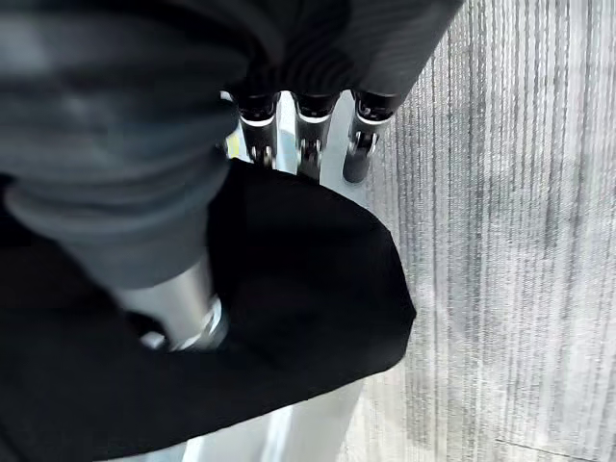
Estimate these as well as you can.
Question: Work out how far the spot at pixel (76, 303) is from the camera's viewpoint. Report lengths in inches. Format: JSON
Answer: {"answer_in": 4}

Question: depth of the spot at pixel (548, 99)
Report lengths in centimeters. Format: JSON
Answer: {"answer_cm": 25}

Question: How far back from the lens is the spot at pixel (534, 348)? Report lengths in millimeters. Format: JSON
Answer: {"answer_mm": 314}

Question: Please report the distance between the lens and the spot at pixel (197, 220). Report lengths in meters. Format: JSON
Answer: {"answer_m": 0.07}

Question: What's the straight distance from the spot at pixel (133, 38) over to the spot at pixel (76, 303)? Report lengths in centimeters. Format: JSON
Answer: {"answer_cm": 9}

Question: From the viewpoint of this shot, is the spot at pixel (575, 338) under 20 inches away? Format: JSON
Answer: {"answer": true}

